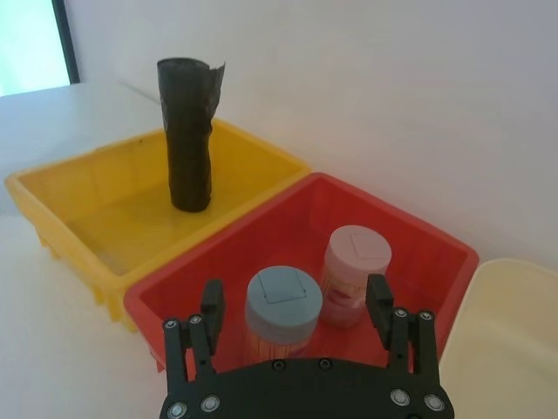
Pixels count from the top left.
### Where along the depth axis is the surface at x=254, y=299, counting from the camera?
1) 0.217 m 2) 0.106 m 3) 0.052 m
1

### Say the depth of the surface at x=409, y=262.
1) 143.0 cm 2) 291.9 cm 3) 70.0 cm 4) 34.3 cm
4

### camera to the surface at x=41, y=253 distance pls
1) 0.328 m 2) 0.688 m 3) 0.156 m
1

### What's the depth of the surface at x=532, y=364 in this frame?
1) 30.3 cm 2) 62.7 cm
1

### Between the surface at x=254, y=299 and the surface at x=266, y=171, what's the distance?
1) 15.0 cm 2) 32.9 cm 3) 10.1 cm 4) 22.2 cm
4

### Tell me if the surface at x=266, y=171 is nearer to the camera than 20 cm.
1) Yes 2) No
2

